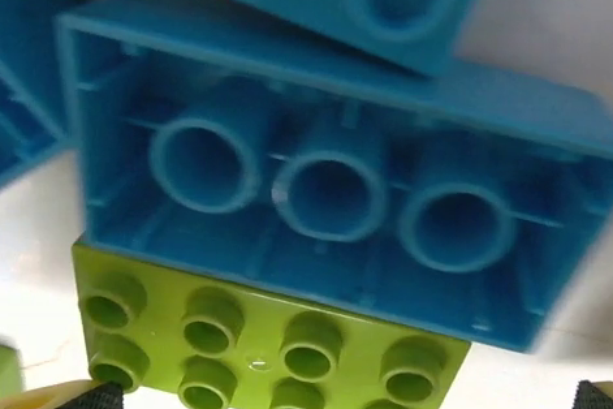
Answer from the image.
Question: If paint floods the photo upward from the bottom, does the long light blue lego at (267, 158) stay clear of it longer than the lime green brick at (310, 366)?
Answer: yes

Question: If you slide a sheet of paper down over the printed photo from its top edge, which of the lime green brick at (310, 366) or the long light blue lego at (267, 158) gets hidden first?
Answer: the long light blue lego

